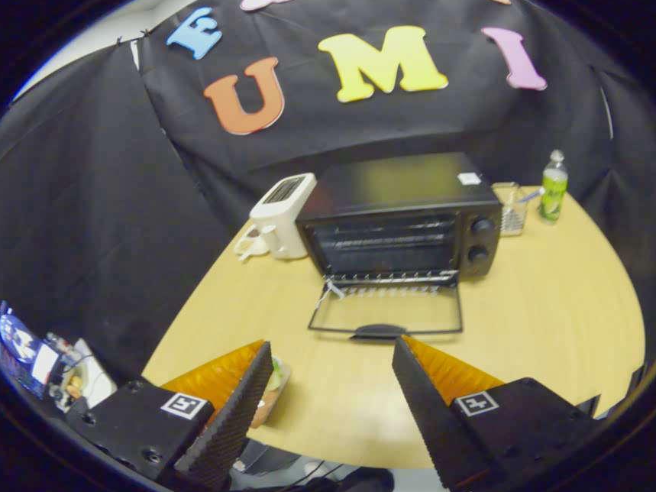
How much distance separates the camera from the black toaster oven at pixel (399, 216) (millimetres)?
approx. 357 millimetres
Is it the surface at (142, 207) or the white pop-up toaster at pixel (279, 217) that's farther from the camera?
the surface at (142, 207)
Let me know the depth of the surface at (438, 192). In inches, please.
approx. 14.3 inches
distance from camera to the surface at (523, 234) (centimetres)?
approx. 44.4 centimetres
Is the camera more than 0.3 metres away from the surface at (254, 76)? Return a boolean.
true
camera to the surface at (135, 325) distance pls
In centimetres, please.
approx. 79.0 centimetres
